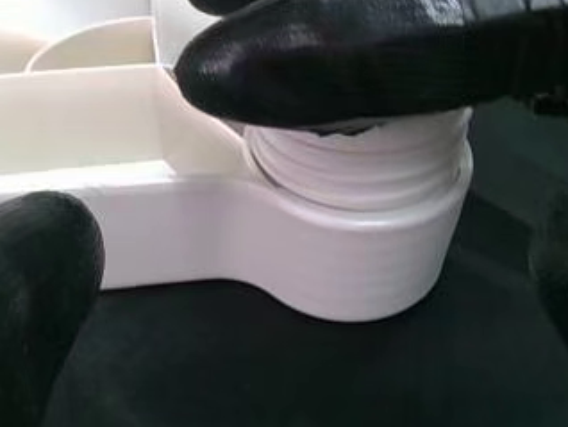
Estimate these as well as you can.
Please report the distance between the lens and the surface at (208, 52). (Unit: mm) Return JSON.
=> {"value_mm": 108}
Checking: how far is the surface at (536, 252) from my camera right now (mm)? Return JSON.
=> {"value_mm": 97}
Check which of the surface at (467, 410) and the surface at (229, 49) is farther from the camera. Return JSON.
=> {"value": "surface at (467, 410)"}
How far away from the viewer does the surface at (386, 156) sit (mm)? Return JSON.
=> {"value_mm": 124}
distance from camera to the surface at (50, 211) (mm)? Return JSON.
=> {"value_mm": 89}
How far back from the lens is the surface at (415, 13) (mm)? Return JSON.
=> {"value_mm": 99}
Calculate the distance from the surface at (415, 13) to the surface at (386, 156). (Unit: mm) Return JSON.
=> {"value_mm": 30}
